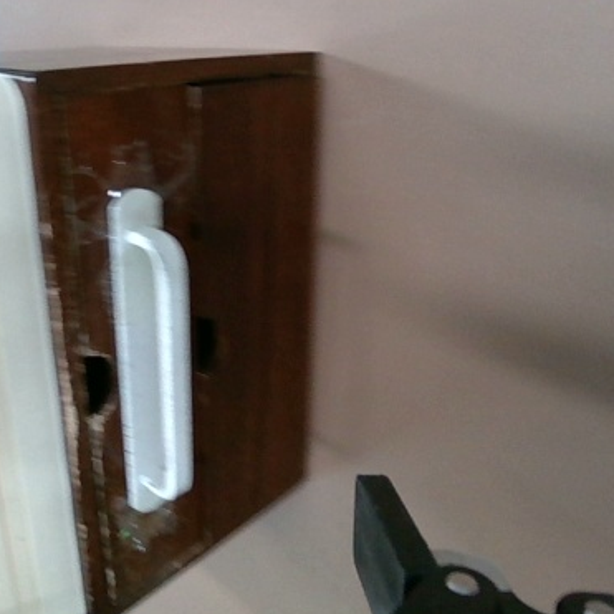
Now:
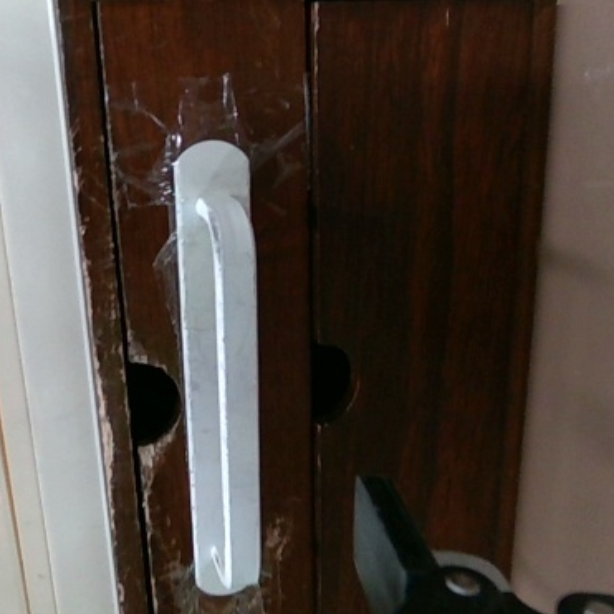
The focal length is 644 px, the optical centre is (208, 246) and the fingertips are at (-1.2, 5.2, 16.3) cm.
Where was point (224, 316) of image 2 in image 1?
[169, 312]
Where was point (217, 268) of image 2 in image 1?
[162, 280]
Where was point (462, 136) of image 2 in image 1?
[278, 168]
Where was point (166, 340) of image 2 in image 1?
[108, 336]
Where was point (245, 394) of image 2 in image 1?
[181, 362]
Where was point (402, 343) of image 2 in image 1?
[248, 308]
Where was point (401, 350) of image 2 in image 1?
[247, 312]
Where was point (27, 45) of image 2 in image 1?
[0, 130]
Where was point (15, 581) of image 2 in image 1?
[2, 545]
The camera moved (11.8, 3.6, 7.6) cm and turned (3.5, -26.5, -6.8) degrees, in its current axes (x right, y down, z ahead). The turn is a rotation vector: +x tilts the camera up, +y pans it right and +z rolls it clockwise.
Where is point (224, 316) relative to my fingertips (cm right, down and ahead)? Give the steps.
Same point in image 1: (169, 312)
Lens distortion: small
Corrected for the turn = (169, 312) rotated by (-3.5, 26.5, 6.8) degrees = (471, 373)
Shift in x = 471 - 224 = 247 px
Pixels from centre = 471 - 208 = 263 px
Depth = (focal length × move right - pixels from centre × move ahead) / shift = (644 × 11.8 - 263 × 7.6) / 247 = (7599.2 - 1998.8) / 247 = 5600.4 / 247 = 22.7 cm
Right of the camera = (x - centre x) × depth / focal length = (224 - 208) × 22.7 / 644 = 0.6 cm
Down from the camera = (y - centre y) × depth / focal length = (316 - 246) × 22.7 / 644 = 2.5 cm
Offset = (right, down, depth) - fingertips = (0.6, 2.5, 22.7) - (-1.2, 5.2, 16.3) = (1.8, -2.7, 6.4) cm
Between the fingers? no
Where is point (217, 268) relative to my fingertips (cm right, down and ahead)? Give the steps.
Same point in image 1: (162, 280)
Lens distortion: small
Corrected for the turn = (162, 280) rotated by (-3.5, 26.5, 6.8) degrees = (467, 337)
Shift in x = 467 - 217 = 250 px
Pixels from centre = 467 - 208 = 259 px
Depth = (focal length × move right - pixels from centre × move ahead) / shift = (644 × 11.8 - 259 × 7.6) / 250 = (7599.2 - 1968.4) / 250 = 5630.8 / 250 = 22.5 cm
Right of the camera = (x - centre x) × depth / focal length = (217 - 208) × 22.5 / 644 = 0.3 cm
Down from the camera = (y - centre y) × depth / focal length = (268 - 246) × 22.5 / 644 = 0.8 cm
Offset = (right, down, depth) - fingertips = (0.3, 0.8, 22.5) - (-1.2, 5.2, 16.3) = (1.5, -4.4, 6.2) cm
Between the fingers? no
